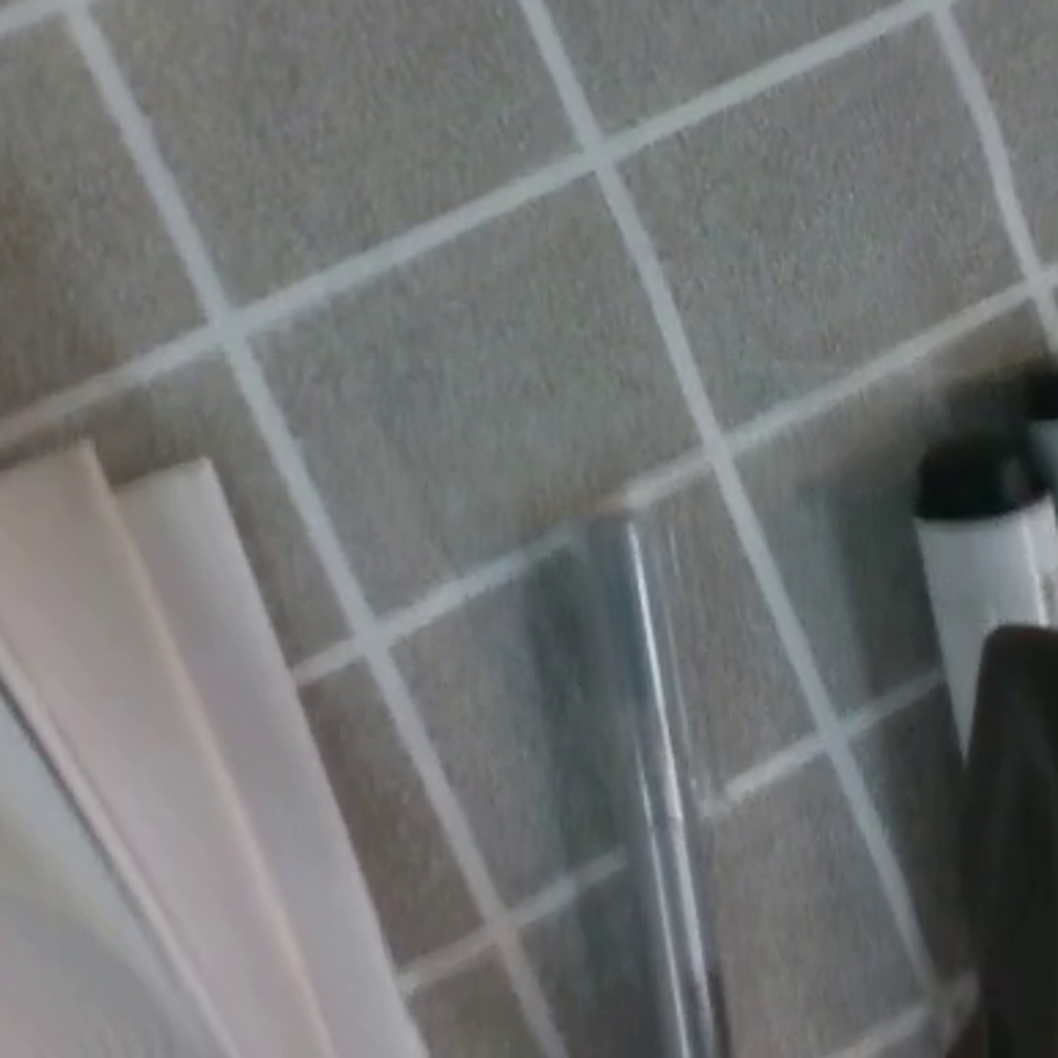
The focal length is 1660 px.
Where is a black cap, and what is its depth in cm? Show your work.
Location: (982, 475)
Opposite edges: (919, 476), (1045, 476)
Apparent size = 1045 − 919 = 126 px
Actual size ≈ 1.4 cm
Distance = focal length × actual size ÷ apparent size = 1660 × 1.4 ÷ 126 = 18.4 cm
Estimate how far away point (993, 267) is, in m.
0.21
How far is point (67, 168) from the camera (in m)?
0.18
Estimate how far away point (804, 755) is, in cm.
20.6
